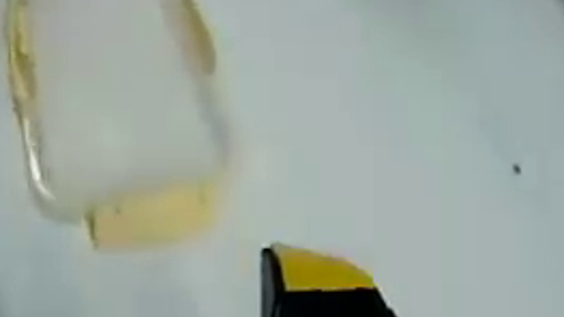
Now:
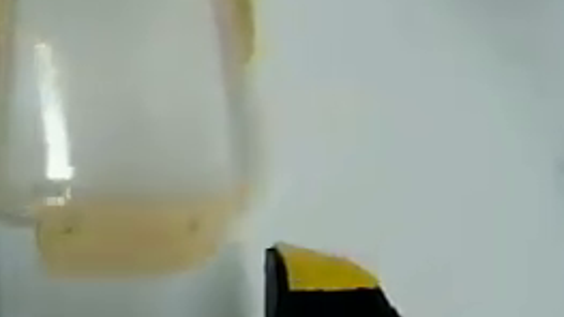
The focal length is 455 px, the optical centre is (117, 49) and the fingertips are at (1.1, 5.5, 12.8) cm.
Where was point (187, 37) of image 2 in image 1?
[164, 72]
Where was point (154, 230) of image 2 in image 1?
[174, 204]
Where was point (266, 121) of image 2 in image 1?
[234, 122]
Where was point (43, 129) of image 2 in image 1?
[76, 151]
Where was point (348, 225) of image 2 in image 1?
[330, 214]
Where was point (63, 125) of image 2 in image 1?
[89, 147]
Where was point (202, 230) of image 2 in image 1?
[208, 202]
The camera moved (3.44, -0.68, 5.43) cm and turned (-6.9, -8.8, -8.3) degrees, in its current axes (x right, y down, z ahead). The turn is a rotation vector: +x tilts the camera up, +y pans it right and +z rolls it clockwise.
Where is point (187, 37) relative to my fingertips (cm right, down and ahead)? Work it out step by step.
In image 1: (164, 72)
Lens distortion: small
Without the rotation = (164, 72) rotated by (6.9, 8.8, 8.3) degrees = (236, 29)
Disparity in x = 236 - 187 = 49 px
Pixels from centre = 236 - 117 = 119 px
Depth = (focal length × move right - pixels from centre × move ahead) / disparity = (455 × 3.44 - 119 × 5.43) / 49 = (1565.2 - 646.17) / 49 = 919.03 / 49 = 18.8 cm
Right of the camera = (x - centre x) × depth / focal length = (187 - 117) × 18.8 / 455 = 2.9 cm
Down from the camera = (y - centre y) × depth / focal length = (37 - 49) × 18.8 / 455 = -0.5 cm
Offset = (right, down, depth) - fingertips = (2.9, -0.5, 18.8) - (1.1, 5.5, 12.8) = (1.8, -6.0, 6.0) cm
If I closed now, would that point be between the fingertips? no
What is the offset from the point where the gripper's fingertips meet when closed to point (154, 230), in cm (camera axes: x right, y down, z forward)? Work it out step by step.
In image 1: (174, 204)
Lens distortion: small
Without the rotation = (174, 204) rotated by (6.9, 8.8, 8.3) degrees = (224, 160)
Disparity in x = 224 - 154 = 70 px
Pixels from centre = 224 - 117 = 107 px
Depth = (focal length × move right - pixels from centre × move ahead) / disparity = (455 × 3.44 - 107 × 5.43) / 70 = (1565.2 - 581.01) / 70 = 984.19 / 70 = 14.1 cm
Right of the camera ≈ 1.2 cm
Down from the camera ≈ 6.0 cm
Offset = (right, down, depth) - fingertips = (1.2, 6.0, 14.1) - (1.1, 5.5, 12.8) = (0.1, 0.5, 1.3) cm
If I closed now, would that point be between the fingertips? maybe
